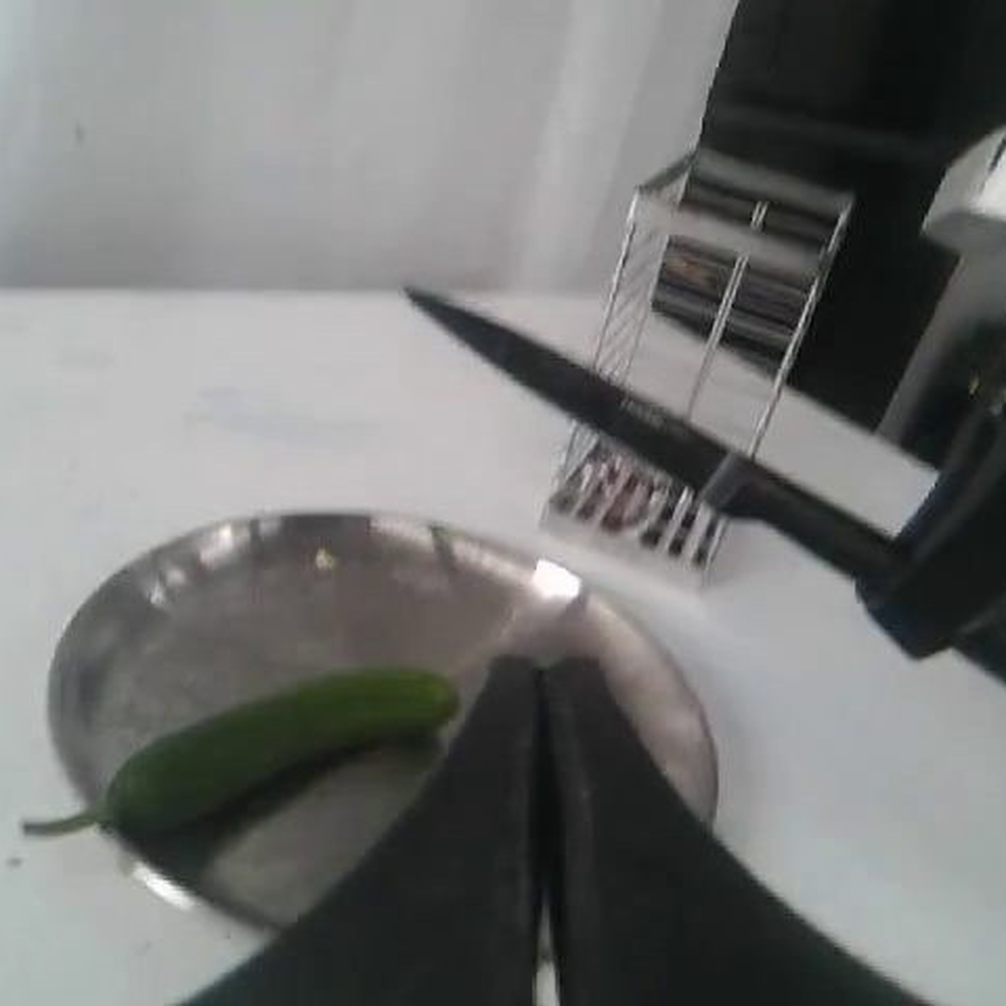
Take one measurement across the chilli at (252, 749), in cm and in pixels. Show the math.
Real span ≈ 15.7 cm
Edge pixels: (30, 833), (448, 677)
Span in the image = sqrt((448 - 30)^2 + (833 - 677)^2) = 446 px
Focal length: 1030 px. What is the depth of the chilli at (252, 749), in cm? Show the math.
Depth = focal length * real span / span in the image = 1030 * 15.7 / 446 = 36.3 cm
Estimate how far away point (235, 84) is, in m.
0.833
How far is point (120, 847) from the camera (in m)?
0.320
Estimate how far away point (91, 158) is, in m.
0.791
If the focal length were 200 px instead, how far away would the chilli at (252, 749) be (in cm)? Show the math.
Depth = focal length * real span / span in the image = 200 * 15.7 / 446 = 7.0 cm
